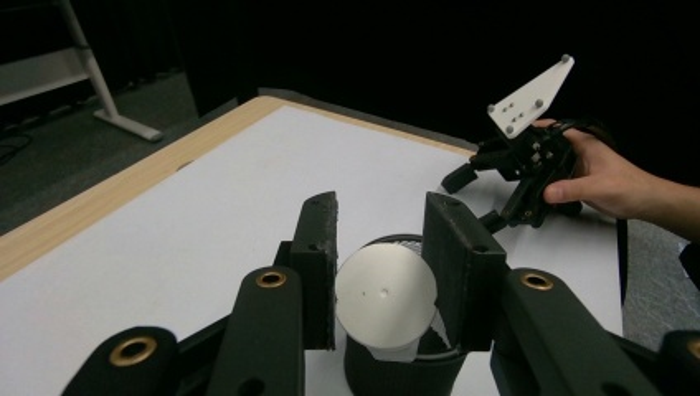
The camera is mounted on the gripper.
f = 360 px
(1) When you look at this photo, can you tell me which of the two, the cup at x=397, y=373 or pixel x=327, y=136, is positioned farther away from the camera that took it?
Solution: Pixel x=327, y=136.
